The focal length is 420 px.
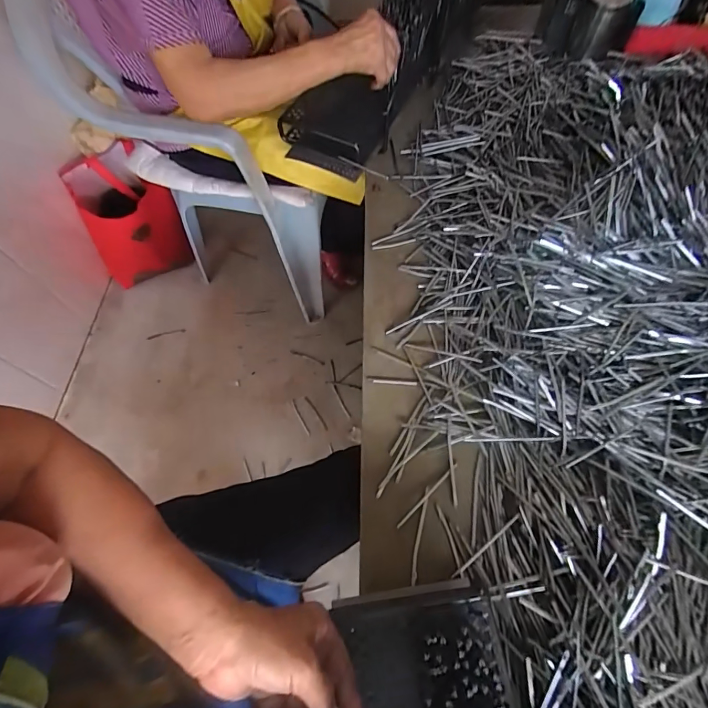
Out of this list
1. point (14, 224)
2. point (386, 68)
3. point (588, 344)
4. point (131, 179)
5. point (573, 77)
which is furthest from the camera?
point (131, 179)

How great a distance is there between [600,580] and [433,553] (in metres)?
0.161

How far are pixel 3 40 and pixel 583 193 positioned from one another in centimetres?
113.1

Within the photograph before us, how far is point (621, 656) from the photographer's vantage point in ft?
1.225

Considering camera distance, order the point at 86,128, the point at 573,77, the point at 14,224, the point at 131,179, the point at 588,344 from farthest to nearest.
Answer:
the point at 131,179 → the point at 86,128 → the point at 14,224 → the point at 573,77 → the point at 588,344

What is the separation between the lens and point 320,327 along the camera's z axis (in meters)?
1.164

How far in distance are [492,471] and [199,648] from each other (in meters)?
0.342

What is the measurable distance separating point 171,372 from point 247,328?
231mm

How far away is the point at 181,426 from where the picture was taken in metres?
1.076

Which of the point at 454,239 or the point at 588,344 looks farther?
the point at 454,239

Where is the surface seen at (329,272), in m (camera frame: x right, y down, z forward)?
(-0.068, -0.232, 1.168)

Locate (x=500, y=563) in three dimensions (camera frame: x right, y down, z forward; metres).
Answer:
(0.157, 0.223, 0.454)

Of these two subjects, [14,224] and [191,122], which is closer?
[191,122]

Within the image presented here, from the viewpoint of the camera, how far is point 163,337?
3.783 ft

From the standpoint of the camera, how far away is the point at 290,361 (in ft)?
3.684

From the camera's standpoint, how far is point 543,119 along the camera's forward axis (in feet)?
2.405

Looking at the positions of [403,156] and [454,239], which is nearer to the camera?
[454,239]

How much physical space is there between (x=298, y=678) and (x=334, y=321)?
92.1cm

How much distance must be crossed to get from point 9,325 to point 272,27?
2.642 feet

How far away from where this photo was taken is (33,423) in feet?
1.112

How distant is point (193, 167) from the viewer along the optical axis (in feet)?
2.758

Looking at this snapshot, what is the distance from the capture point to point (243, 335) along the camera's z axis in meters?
1.166

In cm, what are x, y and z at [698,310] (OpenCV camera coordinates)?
(44.7, -5.7, 53.2)
